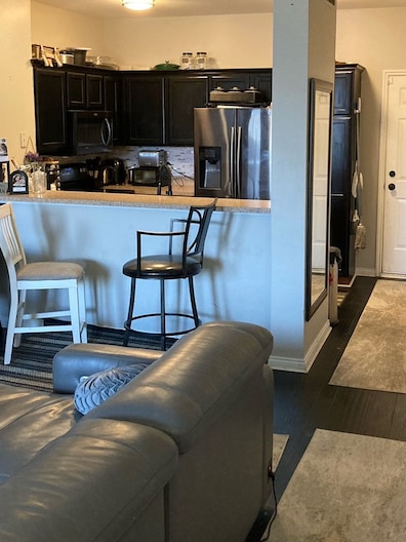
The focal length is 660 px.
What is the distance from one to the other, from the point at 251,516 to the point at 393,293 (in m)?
3.90

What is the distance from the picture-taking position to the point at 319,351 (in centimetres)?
453

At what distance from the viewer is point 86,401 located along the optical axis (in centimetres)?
225

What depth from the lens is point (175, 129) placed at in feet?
22.5

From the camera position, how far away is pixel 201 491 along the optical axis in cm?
192

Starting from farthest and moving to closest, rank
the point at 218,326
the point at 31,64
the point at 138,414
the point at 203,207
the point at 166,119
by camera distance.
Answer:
the point at 166,119, the point at 31,64, the point at 203,207, the point at 218,326, the point at 138,414

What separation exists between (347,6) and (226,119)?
61.7 inches

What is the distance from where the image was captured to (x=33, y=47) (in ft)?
18.7

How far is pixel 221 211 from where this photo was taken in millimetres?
4383

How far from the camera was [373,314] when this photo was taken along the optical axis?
17.6 ft

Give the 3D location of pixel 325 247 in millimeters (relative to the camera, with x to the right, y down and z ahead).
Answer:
(870, -165, 4683)

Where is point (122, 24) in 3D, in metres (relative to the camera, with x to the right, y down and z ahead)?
(-0.88, -2.70, 7.12)

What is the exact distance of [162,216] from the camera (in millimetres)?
4597

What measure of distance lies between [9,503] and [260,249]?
3217 millimetres

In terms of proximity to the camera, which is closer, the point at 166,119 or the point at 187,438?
the point at 187,438

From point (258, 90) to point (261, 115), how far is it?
0.56 m

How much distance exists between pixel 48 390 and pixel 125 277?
3.80 ft

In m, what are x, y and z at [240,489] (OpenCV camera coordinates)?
(0.13, 0.73, 2.31)

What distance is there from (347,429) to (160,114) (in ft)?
14.3

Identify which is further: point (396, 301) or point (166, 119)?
point (166, 119)

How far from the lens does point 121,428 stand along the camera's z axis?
1605 mm

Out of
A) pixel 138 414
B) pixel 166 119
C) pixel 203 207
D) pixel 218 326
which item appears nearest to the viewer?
pixel 138 414

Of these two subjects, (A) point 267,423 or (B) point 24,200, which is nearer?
(A) point 267,423
